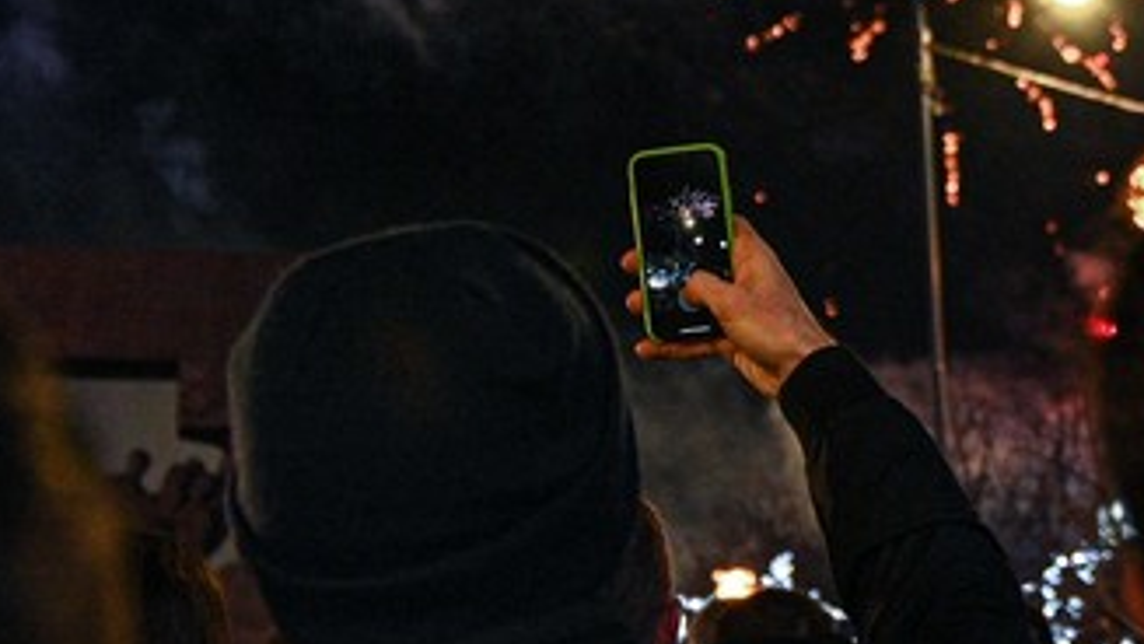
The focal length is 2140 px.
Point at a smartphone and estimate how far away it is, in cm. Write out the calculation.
Position in the image: (680, 232)
Endpoints: (673, 341), (680, 145)
Apparent size = sqrt((680 - 673)^2 + (341 - 145)^2) = 196 px
Real size ≈ 14.1 cm
Depth = focal length * real size / apparent size = 2140 * 14.1 / 196 = 153.9 cm
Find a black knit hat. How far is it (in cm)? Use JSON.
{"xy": [428, 442], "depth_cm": 99.9}
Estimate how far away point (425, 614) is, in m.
1.003
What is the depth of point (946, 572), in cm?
117.7
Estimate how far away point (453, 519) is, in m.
1.000
